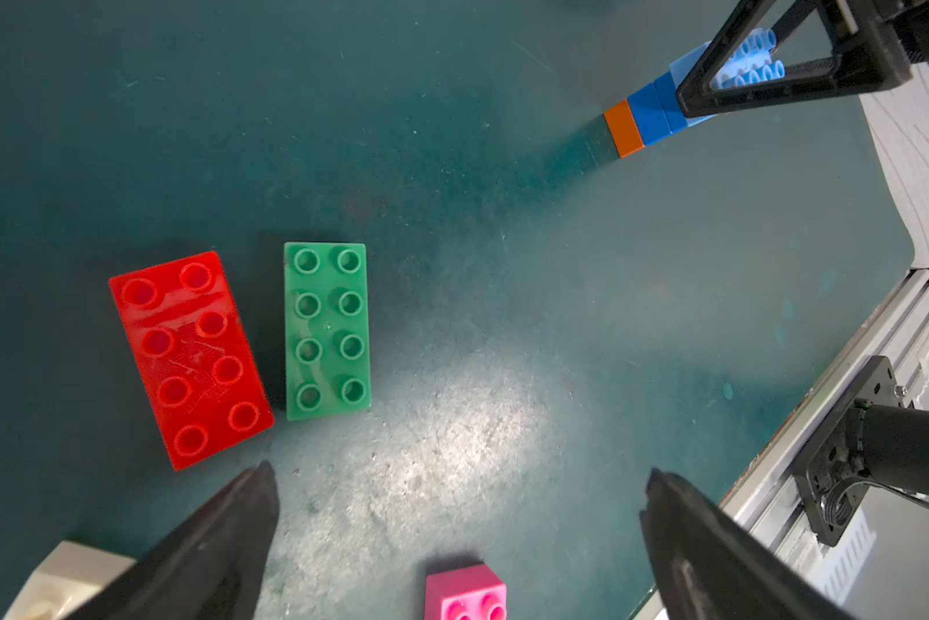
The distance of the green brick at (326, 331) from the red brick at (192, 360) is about 4 centimeters.
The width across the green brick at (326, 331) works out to 3 centimeters.
